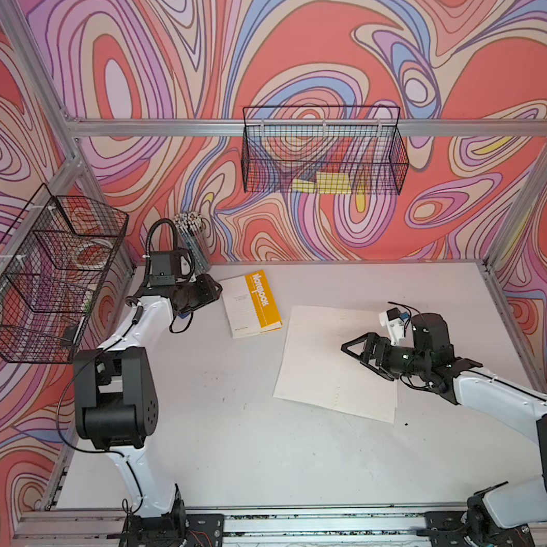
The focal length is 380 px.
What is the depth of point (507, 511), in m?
0.60
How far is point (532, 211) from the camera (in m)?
1.06
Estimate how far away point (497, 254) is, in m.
1.22
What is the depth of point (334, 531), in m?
0.76
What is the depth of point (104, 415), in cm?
50.4
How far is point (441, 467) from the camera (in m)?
0.83
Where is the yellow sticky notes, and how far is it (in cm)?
(322, 183), 83.7 cm
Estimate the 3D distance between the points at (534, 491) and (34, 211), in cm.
102.4
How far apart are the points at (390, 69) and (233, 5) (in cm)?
35.5
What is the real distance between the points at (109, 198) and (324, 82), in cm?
64.9
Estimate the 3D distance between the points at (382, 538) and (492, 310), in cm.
70.7
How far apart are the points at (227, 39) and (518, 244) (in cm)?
95.6
